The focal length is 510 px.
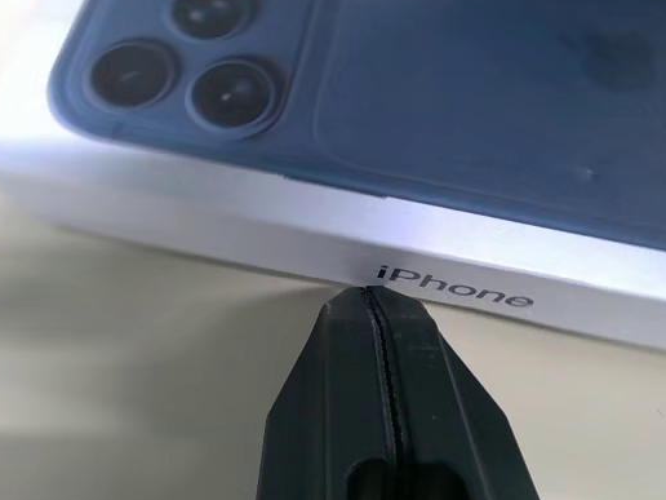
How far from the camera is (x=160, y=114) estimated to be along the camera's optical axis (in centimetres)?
8.6

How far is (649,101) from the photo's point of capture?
9.8 centimetres

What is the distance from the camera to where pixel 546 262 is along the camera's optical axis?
3.20 inches

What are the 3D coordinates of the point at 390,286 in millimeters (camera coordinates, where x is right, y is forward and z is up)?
(10, 93, -7)

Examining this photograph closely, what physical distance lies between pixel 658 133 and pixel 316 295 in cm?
7.2

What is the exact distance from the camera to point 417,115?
0.091 metres

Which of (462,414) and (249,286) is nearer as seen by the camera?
(462,414)

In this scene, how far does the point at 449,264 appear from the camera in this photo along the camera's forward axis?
8.3 cm

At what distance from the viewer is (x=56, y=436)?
0.091 metres

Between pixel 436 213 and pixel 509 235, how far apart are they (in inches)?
0.48

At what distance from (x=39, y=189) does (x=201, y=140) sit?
0.029m

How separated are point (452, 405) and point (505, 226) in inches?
1.31

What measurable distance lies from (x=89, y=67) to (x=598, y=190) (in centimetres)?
9.1

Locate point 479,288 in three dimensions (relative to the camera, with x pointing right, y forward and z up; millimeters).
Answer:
(25, 88, -7)

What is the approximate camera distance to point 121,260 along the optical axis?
0.106 metres

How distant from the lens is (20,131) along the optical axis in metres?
0.083

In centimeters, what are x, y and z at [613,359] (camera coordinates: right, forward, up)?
(5.9, 10.7, -2.3)

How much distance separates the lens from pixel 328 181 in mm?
85

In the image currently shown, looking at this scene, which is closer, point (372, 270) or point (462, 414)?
point (462, 414)

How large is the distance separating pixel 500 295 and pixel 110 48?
0.082m

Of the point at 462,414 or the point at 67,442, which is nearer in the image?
the point at 462,414
